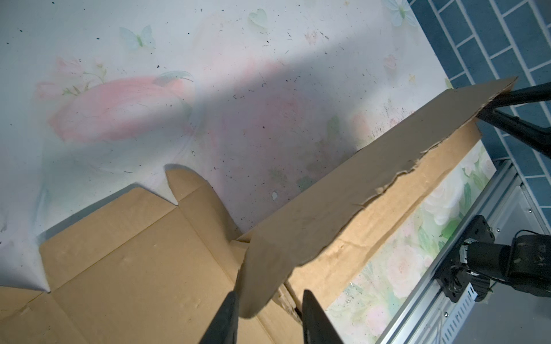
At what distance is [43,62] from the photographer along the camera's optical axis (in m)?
0.241

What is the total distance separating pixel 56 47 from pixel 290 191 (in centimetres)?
36.0

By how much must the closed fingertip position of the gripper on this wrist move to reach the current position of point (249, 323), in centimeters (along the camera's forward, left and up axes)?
(18.5, 2.6, -13.2)

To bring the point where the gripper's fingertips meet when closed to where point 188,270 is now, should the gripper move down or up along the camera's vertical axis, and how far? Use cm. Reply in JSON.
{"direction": "down", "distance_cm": 5.3}

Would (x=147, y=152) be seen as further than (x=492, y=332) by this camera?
No

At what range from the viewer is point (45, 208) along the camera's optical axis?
0.226 meters

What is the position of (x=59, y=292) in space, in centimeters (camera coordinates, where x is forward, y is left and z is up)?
(22.0, 23.8, -11.1)

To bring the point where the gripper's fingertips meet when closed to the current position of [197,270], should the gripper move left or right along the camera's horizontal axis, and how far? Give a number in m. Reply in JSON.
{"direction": "left", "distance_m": 0.096}

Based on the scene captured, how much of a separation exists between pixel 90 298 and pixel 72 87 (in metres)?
0.247

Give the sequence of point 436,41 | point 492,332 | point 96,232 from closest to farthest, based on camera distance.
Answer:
point 96,232 → point 492,332 → point 436,41

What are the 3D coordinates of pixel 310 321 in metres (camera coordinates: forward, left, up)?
(0.073, -0.016, -0.047)

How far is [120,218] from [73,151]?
0.098 m

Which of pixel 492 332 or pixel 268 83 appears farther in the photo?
pixel 492 332

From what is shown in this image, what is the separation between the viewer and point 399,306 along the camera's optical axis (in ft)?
1.201

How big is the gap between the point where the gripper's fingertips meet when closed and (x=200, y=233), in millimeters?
200

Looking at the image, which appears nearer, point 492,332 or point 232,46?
point 232,46

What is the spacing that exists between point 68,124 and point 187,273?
0.232m

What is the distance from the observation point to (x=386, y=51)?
0.426 meters

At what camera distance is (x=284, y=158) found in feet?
1.066

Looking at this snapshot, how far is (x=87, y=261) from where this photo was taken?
22.8cm

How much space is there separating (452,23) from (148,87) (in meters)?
0.701

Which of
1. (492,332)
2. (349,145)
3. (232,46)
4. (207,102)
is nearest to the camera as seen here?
(207,102)

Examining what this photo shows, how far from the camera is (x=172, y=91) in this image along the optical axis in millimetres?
283

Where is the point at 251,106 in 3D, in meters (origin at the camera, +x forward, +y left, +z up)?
(0.317, 0.028, 0.125)

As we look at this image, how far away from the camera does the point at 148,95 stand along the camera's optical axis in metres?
0.273

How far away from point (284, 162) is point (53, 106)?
0.310 meters

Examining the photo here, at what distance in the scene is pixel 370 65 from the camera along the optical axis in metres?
0.406
